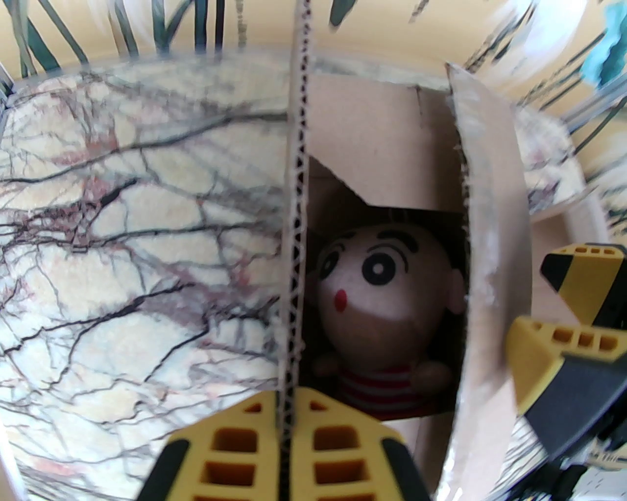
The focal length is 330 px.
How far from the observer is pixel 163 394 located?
27.8 cm

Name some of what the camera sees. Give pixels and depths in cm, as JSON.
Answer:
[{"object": "plush doll", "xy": [384, 289], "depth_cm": 14.7}]

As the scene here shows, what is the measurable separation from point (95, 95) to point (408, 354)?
425 millimetres

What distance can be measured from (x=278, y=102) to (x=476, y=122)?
11.16 inches

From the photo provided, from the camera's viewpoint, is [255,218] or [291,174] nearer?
[291,174]

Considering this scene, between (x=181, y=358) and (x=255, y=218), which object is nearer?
(x=181, y=358)

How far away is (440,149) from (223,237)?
22.8cm

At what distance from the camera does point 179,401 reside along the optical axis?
27.9 cm

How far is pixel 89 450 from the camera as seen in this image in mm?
244

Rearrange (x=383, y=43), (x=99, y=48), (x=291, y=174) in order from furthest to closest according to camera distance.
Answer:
(x=383, y=43) → (x=99, y=48) → (x=291, y=174)

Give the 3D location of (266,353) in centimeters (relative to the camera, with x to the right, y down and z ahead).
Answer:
(-1.7, 10.9, 30.5)

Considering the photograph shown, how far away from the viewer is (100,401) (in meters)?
0.262

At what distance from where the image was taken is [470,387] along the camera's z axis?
0.104 metres

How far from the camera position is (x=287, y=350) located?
72 mm

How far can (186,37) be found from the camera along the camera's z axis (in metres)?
0.361

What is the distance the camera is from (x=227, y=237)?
32.2cm

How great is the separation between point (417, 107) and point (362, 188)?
0.058 metres

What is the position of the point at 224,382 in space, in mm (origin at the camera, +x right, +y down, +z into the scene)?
(-58, 138, 292)
